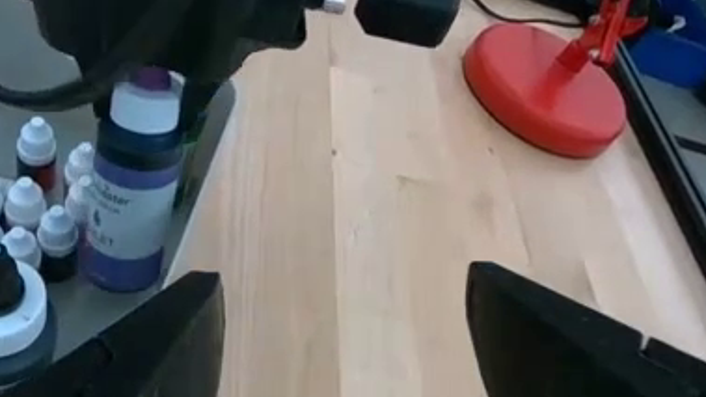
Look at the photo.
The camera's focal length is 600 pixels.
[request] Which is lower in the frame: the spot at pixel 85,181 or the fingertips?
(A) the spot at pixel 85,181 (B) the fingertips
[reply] (B)
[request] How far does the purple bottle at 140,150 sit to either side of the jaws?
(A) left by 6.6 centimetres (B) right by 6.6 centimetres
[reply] (A)
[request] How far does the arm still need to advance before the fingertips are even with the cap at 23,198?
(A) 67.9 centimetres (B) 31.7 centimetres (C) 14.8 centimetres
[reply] (C)
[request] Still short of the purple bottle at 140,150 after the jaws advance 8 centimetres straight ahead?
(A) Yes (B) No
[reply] (A)
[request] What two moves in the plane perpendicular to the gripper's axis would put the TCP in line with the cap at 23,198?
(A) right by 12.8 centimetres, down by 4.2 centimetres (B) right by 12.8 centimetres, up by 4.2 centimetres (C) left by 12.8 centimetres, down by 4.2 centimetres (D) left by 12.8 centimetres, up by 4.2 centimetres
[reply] (C)
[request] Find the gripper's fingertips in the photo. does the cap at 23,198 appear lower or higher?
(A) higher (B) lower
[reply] (A)
